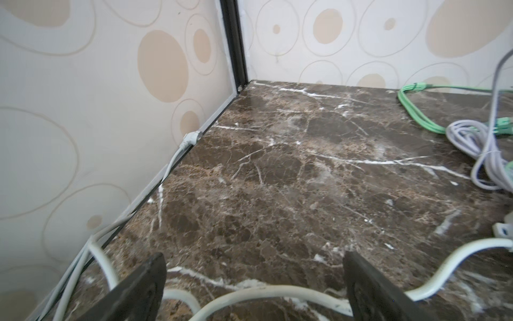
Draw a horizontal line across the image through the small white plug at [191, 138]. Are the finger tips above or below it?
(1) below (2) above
1

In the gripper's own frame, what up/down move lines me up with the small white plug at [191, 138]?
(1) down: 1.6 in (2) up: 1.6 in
1

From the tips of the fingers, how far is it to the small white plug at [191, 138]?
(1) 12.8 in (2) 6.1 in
1

